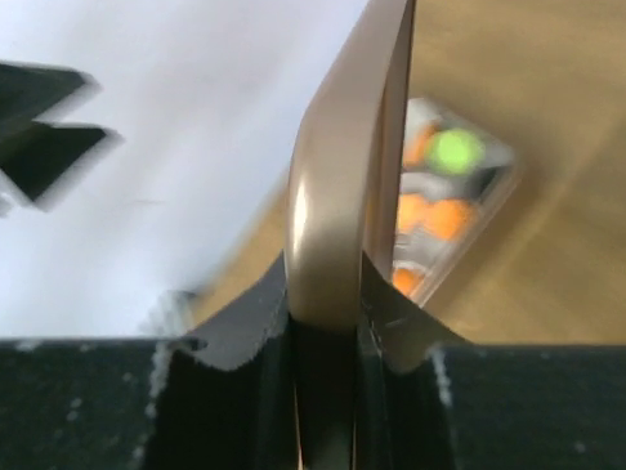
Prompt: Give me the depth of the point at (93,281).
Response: 710mm

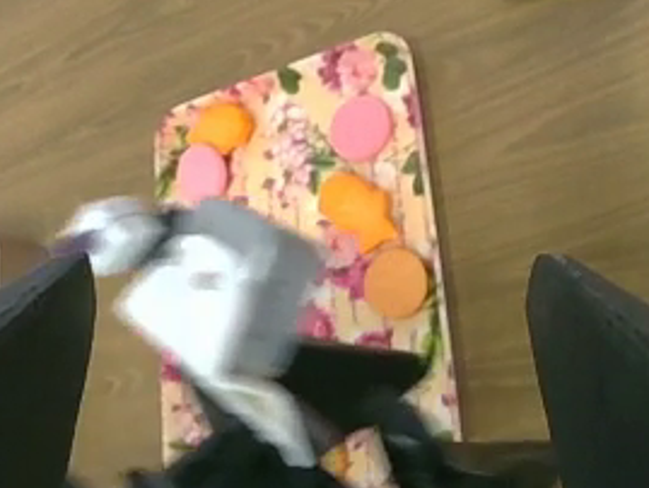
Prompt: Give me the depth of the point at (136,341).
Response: 687mm

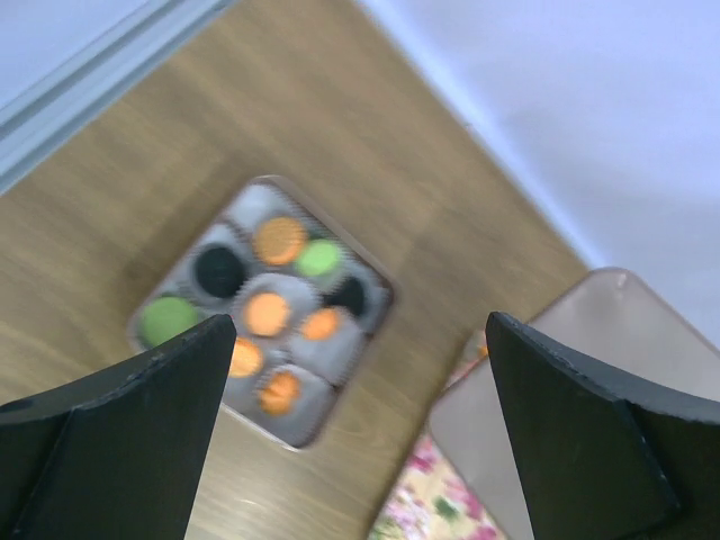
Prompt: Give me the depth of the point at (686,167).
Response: 496mm

